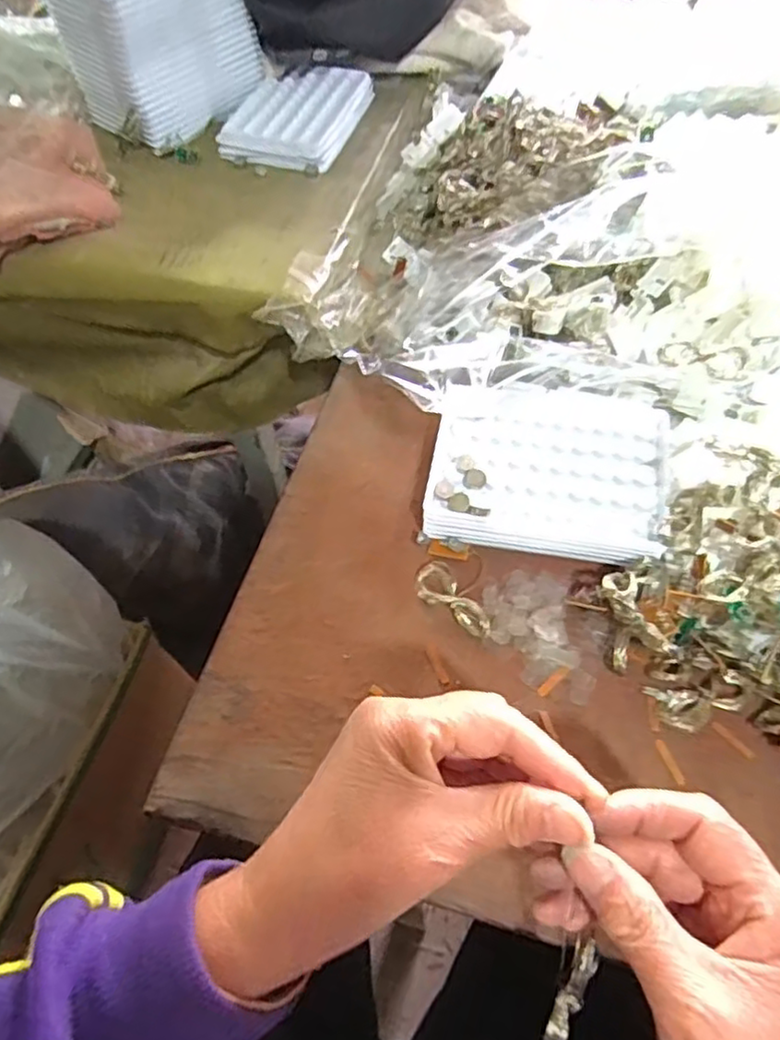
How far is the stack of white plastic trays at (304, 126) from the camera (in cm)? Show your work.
Edges: (225, 121), (360, 121)
True size ≈ 11.1 cm
Apparent size = 360 − 225 = 135 px
Focal length ≈ 670 px
Depth = focal length × true size / apparent size = 670 × 11.1 / 135 = 55.1 cm
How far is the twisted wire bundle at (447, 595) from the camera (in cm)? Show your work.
Edges: (424, 564), (484, 638)
True size ≈ 5.1 cm
Apparent size = √((484 − 424)² + (638 − 564)²) = 95 px
Depth = focal length × true size / apparent size = 670 × 5.1 / 95 = 36.0 cm
